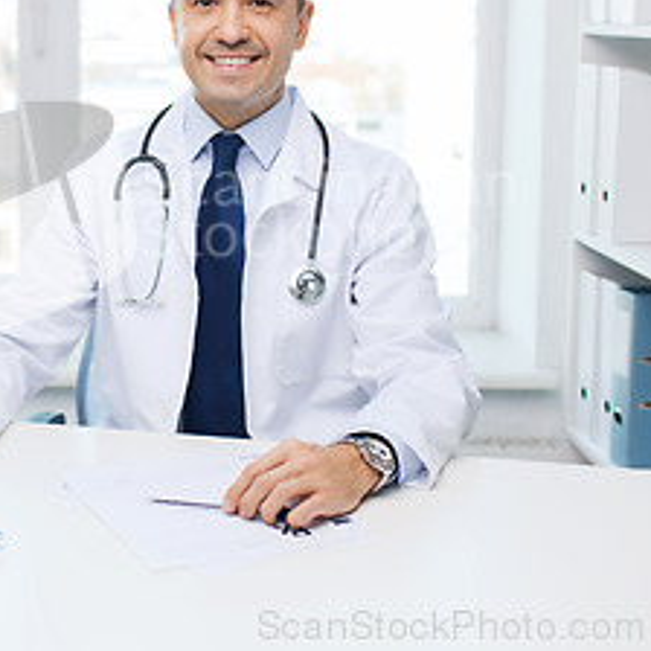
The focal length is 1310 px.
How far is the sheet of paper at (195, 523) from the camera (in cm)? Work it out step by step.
Edge pixels: (66, 480), (356, 529)
Physical span ~ 27.3 cm
Span in the image = sqrt((356 - 66)**2 + (529 - 480)**2) = 294 px
Depth = focal length * physical span / span in the image = 1310 * 27.3 / 294 = 121.6 cm
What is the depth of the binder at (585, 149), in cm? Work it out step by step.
Edge pixels: (588, 63), (582, 235)
Physical span ~ 29.6 cm
Span in the image = sqrt((588 - 582)**2 + (235 - 63)**2) = 172 px
Depth = focal length * physical span / span in the image = 1310 * 29.6 / 172 = 225.4 cm
